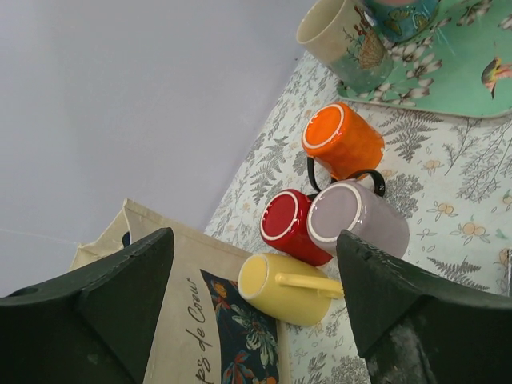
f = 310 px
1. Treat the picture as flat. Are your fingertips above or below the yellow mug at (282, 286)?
Above
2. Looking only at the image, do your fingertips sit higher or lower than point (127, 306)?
Higher
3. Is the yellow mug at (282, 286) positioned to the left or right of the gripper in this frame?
Right
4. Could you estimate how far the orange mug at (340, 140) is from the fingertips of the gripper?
0.285 m
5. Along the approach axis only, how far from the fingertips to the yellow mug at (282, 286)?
0.070 m
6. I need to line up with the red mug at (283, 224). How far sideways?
Right: 0.034 m
